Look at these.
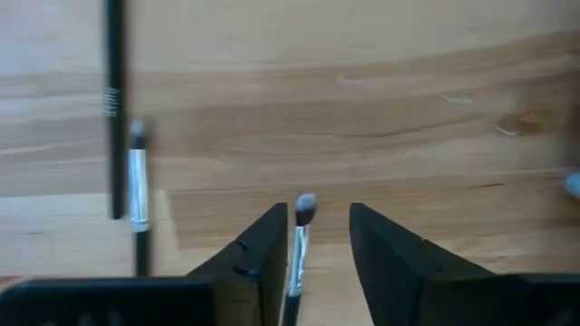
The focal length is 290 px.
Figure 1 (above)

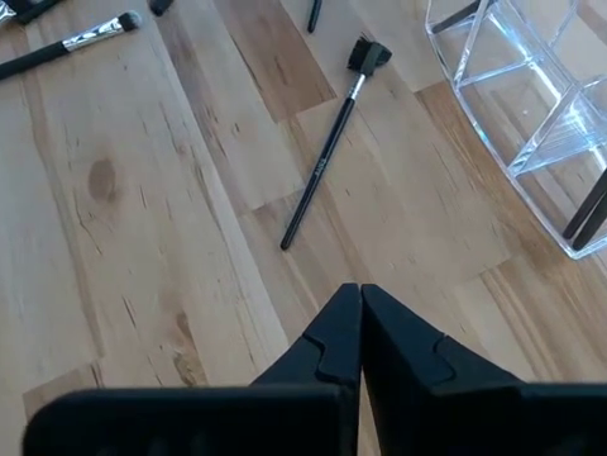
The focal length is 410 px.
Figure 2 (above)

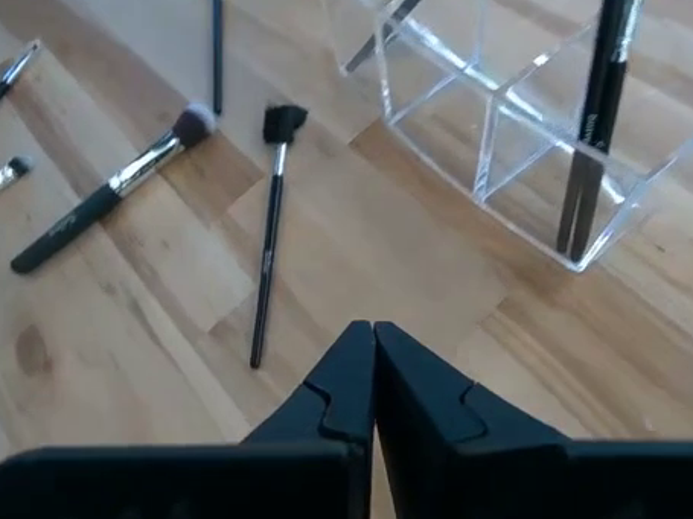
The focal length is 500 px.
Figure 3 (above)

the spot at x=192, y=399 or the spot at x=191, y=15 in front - the spot at x=192, y=399
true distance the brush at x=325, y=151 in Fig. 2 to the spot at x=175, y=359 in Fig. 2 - 0.141 m
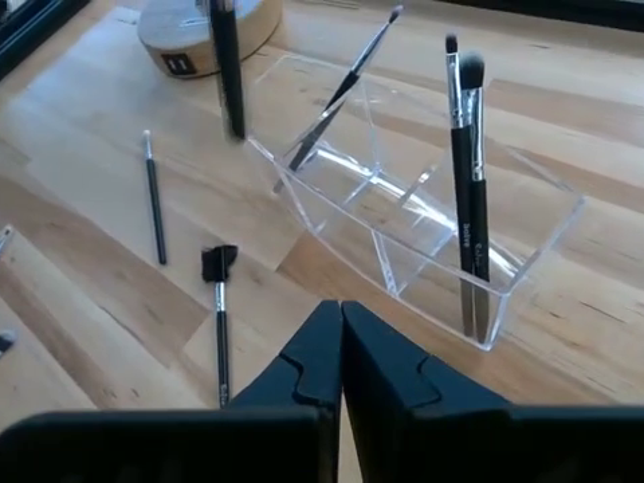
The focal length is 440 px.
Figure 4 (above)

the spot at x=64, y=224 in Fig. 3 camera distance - 0.274 m
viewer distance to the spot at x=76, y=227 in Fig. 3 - 0.275 m
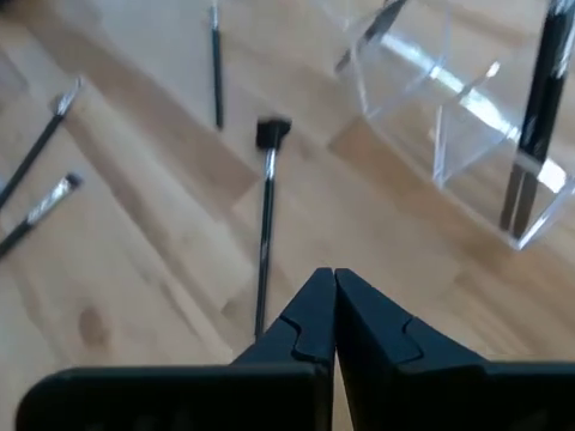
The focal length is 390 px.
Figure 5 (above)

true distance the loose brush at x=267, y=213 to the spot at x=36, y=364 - 0.189 m
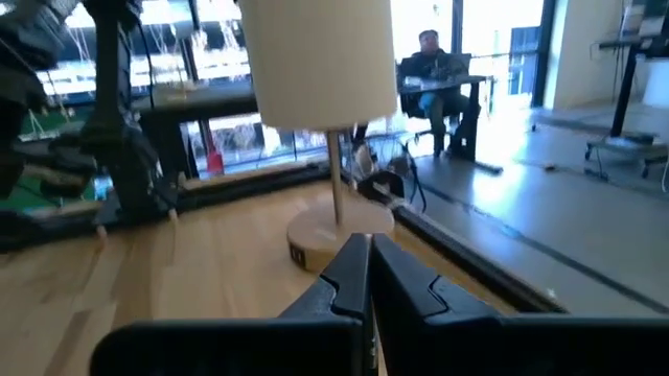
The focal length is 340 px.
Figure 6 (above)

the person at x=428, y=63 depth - 3.067 m
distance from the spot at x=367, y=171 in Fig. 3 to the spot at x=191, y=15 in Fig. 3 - 0.188 m
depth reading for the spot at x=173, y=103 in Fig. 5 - 0.325 m
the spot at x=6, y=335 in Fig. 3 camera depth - 0.256 m
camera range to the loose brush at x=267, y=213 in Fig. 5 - 0.258 m
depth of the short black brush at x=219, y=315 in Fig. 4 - 0.272 m
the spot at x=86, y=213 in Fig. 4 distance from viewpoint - 0.352 m
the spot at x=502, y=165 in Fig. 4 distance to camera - 0.281 m
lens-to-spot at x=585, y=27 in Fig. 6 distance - 4.021 m
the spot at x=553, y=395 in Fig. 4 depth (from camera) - 0.211 m
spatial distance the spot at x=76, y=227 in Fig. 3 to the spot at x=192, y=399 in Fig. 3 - 0.126 m
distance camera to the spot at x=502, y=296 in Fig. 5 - 0.200 m
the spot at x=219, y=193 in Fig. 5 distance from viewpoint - 0.277 m
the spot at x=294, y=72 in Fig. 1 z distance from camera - 0.136 m
